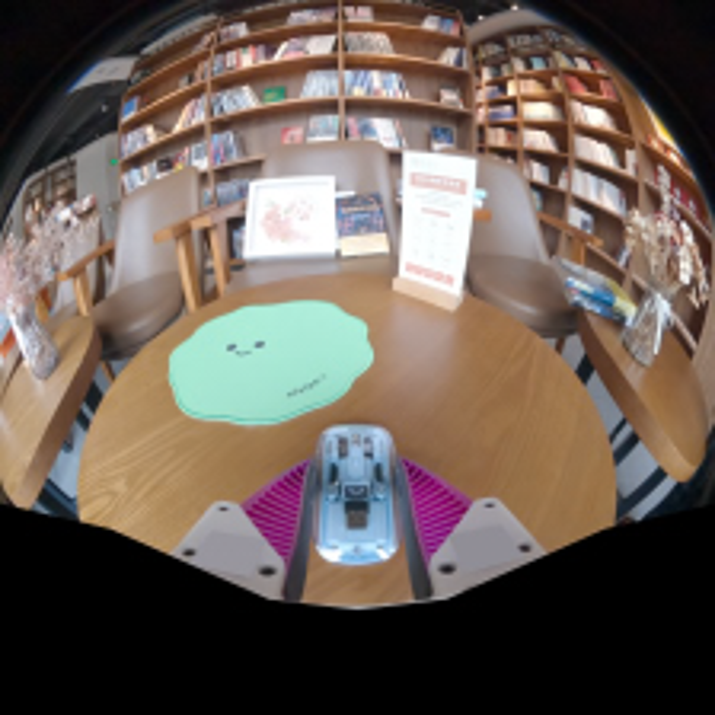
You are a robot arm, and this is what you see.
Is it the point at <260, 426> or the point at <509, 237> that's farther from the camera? The point at <509, 237>
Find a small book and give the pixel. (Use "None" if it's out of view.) <362, 225>
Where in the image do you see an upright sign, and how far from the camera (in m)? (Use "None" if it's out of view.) <435, 225>, 0.342 m
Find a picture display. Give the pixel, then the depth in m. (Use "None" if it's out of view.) <288, 218>, 0.811 m
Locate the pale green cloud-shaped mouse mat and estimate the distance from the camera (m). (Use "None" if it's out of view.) <269, 359>, 0.301 m
